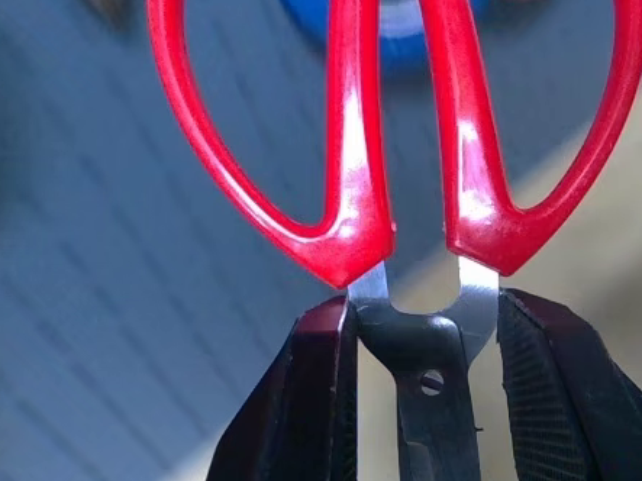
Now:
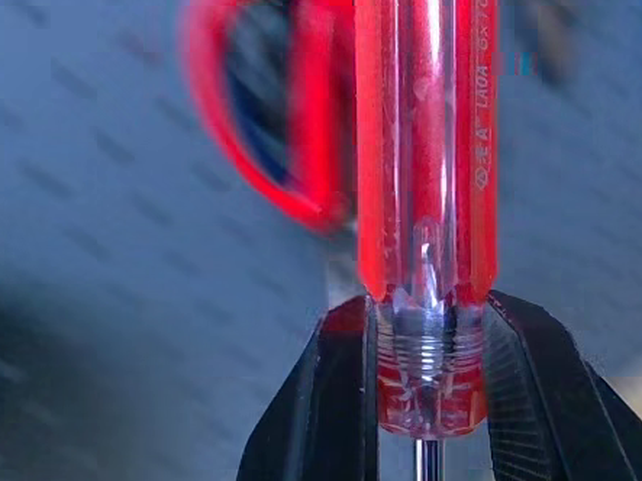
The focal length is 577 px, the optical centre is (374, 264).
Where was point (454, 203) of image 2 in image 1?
moved
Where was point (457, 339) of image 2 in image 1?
moved
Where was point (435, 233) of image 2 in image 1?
moved
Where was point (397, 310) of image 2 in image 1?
moved
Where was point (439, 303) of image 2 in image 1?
moved
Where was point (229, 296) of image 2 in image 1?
out of view
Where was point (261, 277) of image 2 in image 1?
out of view
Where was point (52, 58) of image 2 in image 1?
out of view
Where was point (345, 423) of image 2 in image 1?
on the gripper
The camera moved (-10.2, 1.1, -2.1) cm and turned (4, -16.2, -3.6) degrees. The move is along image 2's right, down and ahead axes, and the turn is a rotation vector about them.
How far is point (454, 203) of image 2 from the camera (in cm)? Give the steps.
Same point in image 1: it moved, so can't triangulate
Depth by eye ≈ 9.4 cm
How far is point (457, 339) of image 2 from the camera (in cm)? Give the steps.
Same point in image 1: it moved, so can't triangulate
Depth by eye ≈ 9.8 cm
